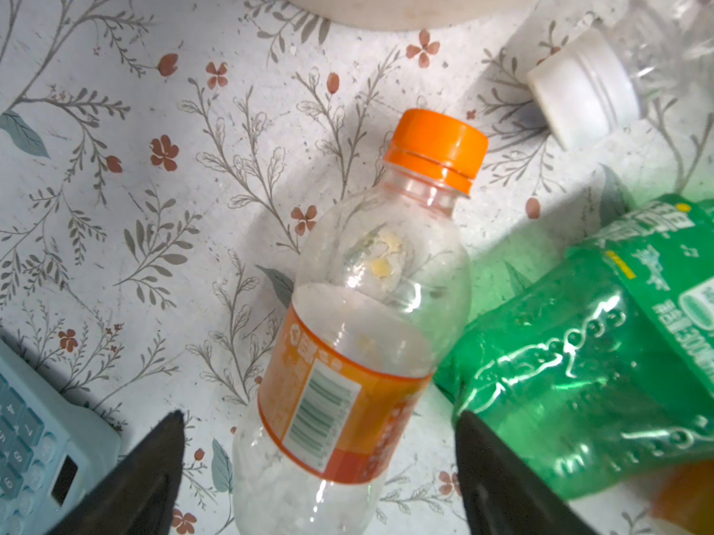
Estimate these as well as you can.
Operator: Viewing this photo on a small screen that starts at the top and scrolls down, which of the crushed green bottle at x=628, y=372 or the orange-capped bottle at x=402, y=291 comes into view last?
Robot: the crushed green bottle
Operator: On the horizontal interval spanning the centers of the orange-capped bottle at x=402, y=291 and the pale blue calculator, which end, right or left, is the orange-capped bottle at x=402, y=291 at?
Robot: right
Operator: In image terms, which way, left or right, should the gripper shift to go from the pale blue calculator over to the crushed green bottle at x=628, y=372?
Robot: right
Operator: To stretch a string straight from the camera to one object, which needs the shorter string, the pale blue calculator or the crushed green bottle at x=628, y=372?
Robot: the crushed green bottle
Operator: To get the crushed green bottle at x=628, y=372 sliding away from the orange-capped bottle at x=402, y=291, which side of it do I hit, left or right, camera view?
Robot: left
